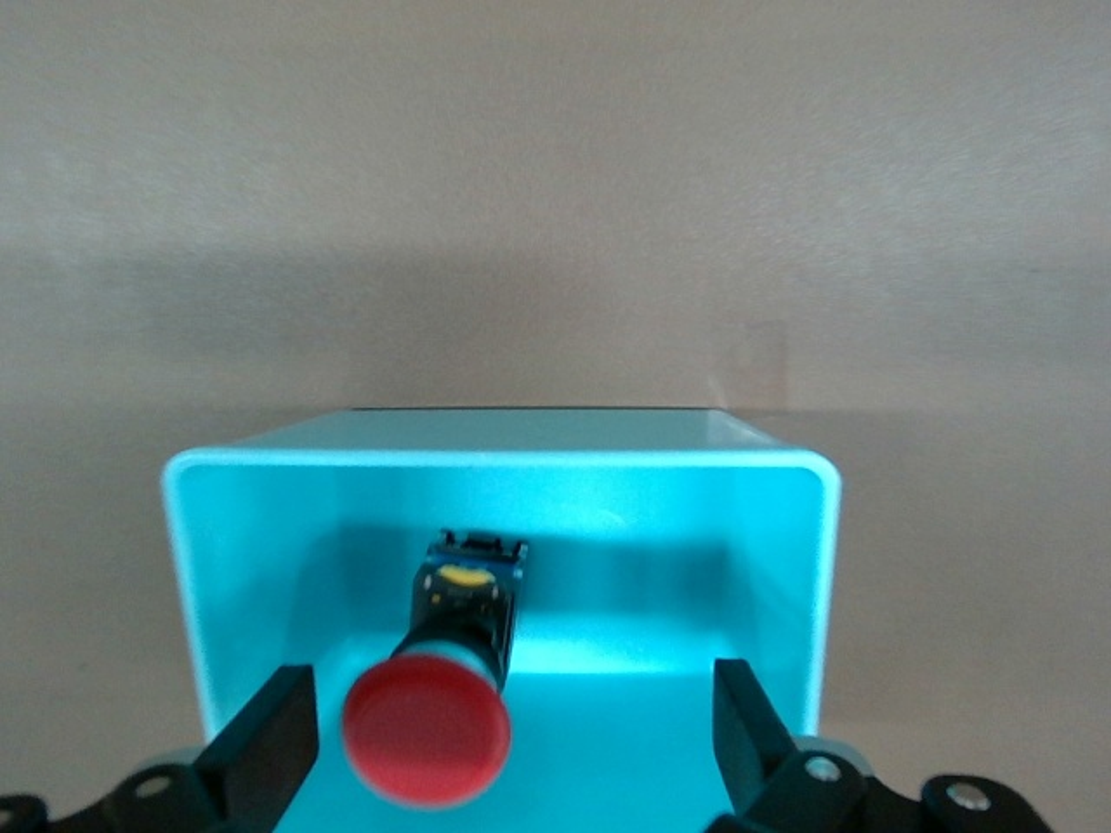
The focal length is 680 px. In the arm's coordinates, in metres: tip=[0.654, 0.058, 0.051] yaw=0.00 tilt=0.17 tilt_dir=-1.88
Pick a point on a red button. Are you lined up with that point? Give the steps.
Red button: at (429, 731)
Spot straight below the gripper: (518, 678)
Offset right in the picture ~ -0.019 m
Offset up in the picture ~ -0.004 m
Picture right, in the arm's axes = (cos(yaw), sin(yaw)) = (cos(0.00), sin(0.00)) = (1.000, 0.000)
Picture up, in the arm's axes = (-sin(yaw), cos(yaw)) = (0.000, 1.000)
Move = offset right * picture right + offset up * picture up = -0.019 * (1.000, 0.000) + (-0.004) * (0.000, 1.000) = (-0.019, -0.004) m
New position = tip + move = (0.654, 0.058) + (-0.019, -0.004) = (0.635, 0.054) m
Length of the move = sqrt((-0.019)**2 + (-0.004)**2) = 0.019 m
Lined up (within 0.02 m)? 0.019 < 0.02, so yes
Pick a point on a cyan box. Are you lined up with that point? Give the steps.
Cyan box: at (506, 455)
Spot straight below the gripper: (518, 678)
Offset right in the picture ~ -0.001 m
Offset up in the picture ~ 0.057 m
Picture right, in the arm's axes = (cos(yaw), sin(yaw)) = (cos(0.00), sin(0.00)) = (1.000, 0.000)
Picture up, in the arm's axes = (-sin(yaw), cos(yaw)) = (0.000, 1.000)
Move = offset right * picture right + offset up * picture up = -0.001 * (1.000, 0.000) + 0.057 * (0.000, 1.000) = (-0.001, 0.057) m
New position = tip + move = (0.654, 0.058) + (-0.001, 0.057) = (0.653, 0.115) m
Length of the move = sqrt((-0.001)**2 + 0.057**2) = 0.057 m
Lined up (within 0.02 m)? 0.057 >= 0.02, so no
